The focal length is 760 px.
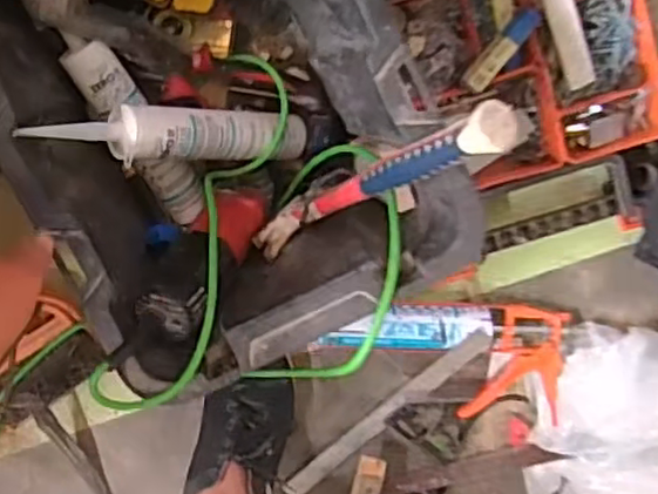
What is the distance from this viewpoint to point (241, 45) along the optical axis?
80.5cm

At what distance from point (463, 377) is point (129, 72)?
0.51 meters

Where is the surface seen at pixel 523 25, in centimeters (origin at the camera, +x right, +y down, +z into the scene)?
(18.7, -22.2, 79.2)

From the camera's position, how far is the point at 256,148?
2.451 feet

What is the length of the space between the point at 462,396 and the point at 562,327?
134 millimetres

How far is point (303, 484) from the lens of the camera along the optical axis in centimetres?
92.6

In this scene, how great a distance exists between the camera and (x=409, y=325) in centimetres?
87.0

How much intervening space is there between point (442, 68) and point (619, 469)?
1.541ft

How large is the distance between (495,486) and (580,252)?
294 mm

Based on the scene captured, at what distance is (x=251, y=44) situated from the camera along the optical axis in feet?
2.64

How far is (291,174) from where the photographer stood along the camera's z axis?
81.5 cm

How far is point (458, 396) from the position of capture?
933 millimetres

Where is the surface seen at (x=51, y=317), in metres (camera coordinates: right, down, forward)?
(-0.316, 0.080, 0.832)

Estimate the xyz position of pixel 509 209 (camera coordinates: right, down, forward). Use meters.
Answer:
(0.188, -0.044, 0.880)

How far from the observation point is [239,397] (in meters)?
0.86

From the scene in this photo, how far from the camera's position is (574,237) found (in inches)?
36.44
